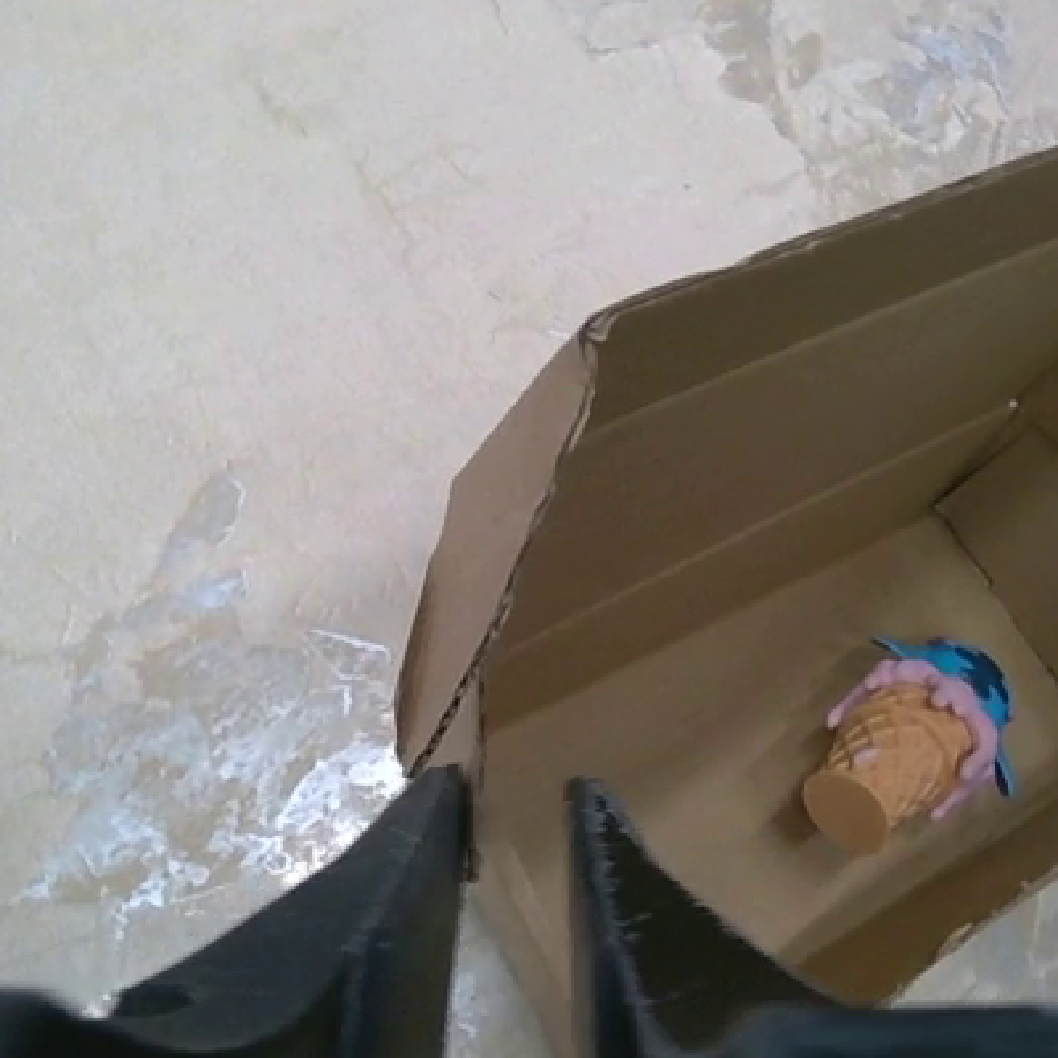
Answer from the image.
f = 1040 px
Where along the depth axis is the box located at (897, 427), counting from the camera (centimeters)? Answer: 21.6 centimeters.
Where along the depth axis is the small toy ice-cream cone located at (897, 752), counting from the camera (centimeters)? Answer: 23.7 centimeters.
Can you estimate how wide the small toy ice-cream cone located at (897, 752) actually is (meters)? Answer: 0.028 meters.
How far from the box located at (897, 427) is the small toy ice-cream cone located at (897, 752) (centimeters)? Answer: 7.4 centimeters.
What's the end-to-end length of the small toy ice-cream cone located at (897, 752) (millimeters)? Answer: 40 millimeters.
